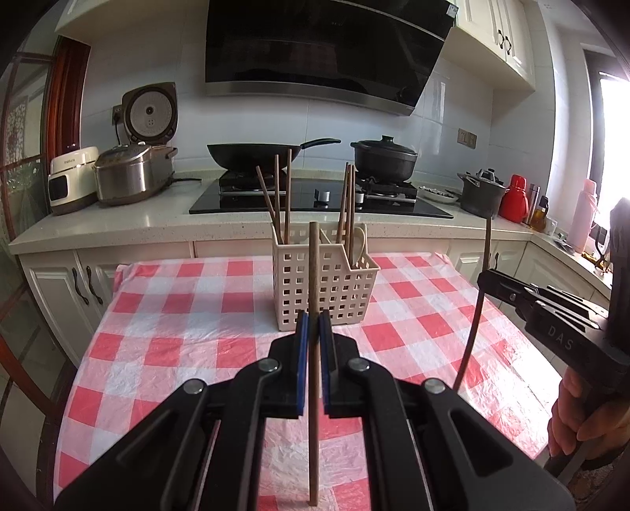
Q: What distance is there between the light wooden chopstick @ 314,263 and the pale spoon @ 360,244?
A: 0.245 m
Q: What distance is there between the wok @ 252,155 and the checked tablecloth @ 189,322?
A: 0.478 m
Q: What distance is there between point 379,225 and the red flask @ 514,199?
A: 0.898 m
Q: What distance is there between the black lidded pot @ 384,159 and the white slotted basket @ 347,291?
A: 0.563 m
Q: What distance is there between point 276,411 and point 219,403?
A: 0.019 m
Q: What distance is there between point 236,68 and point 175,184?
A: 0.516 m
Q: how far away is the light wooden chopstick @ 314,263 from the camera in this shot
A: 0.149 m
